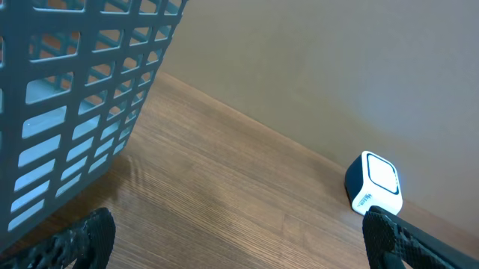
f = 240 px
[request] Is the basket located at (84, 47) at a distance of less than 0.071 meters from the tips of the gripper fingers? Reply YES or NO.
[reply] NO
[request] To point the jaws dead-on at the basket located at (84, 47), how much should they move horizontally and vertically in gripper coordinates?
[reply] 0.083 meters left / 0.058 meters up
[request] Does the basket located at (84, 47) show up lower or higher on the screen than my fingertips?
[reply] higher
